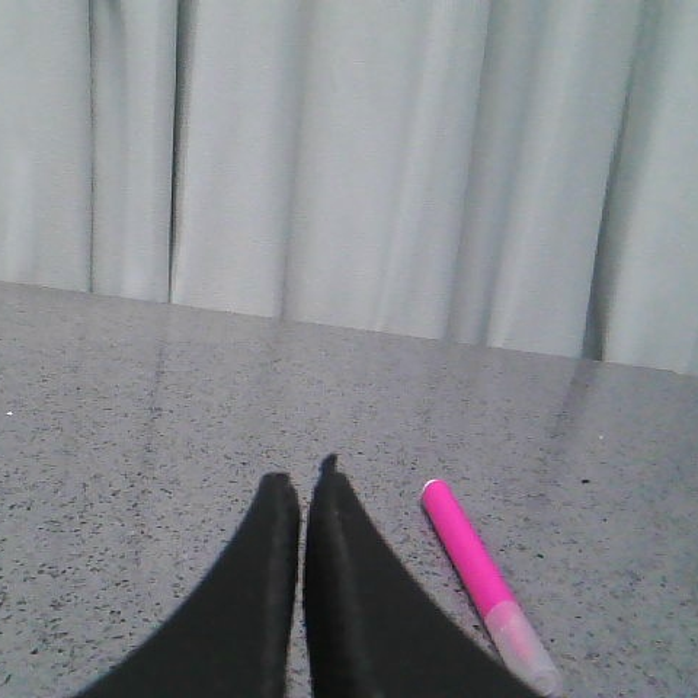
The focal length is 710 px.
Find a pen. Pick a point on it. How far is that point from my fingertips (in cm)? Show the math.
Where the fingertips would meet: at (305, 523), depth ≈ 11.6 cm
Pen: at (525, 655), depth ≈ 25.9 cm
Forward = object depth - fingertip depth = 25.9 - 11.6 = 14.3 cm
Right of the fingertips ≈ 7.8 cm
Down from the fingertips ≈ 8.7 cm
Total distance = √(forward² + right² + down²) = √(14.3² + 7.8² + 8.7²) = 18.5 cm
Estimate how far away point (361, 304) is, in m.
0.692
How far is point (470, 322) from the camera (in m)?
0.699
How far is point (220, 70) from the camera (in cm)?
61.3
